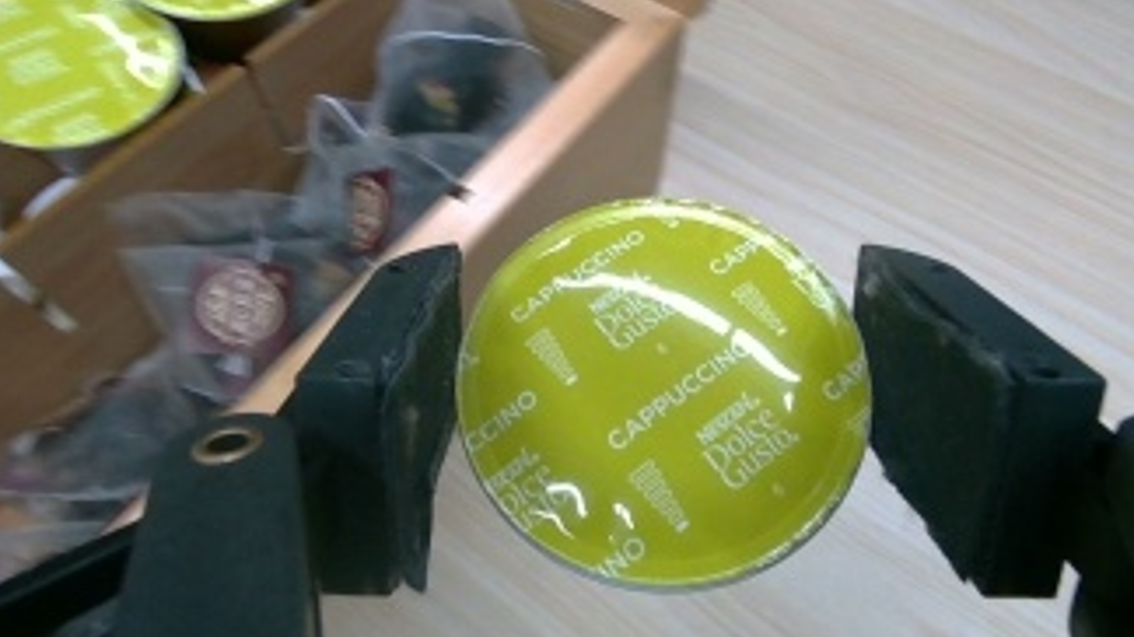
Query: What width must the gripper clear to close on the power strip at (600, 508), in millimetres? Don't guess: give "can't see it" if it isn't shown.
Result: can't see it
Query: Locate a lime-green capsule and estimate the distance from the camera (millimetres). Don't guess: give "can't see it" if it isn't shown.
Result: (663, 393), 87 millimetres
